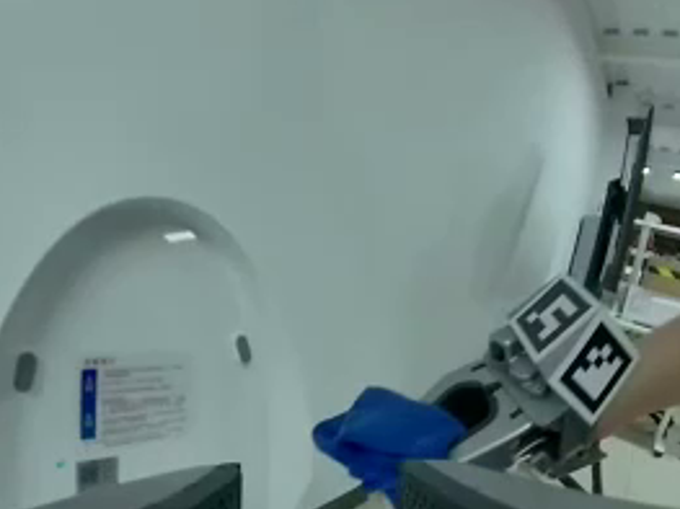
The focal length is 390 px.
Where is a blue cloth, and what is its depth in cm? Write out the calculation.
Pixel: (389, 430)
Opposite edges: (350, 472), (418, 404)
Span in the image = √((418 − 350)² + (472 − 404)²) = 96 px
True span ≈ 7.0 cm
Depth = focal length × true span / span in the image = 390 × 7.0 / 96 = 28.4 cm
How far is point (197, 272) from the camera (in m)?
0.464
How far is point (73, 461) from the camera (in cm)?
35.7
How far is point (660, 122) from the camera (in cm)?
262.7
